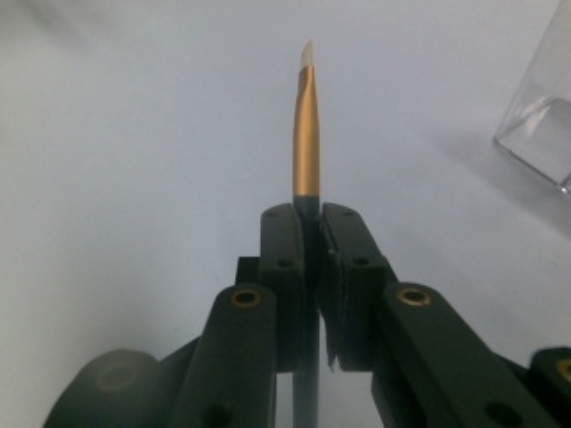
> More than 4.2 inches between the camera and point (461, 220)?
Yes.
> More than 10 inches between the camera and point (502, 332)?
No.
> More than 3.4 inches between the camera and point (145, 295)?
Yes.
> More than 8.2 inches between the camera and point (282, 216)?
No.
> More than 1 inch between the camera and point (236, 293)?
Yes.
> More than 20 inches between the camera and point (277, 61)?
No.
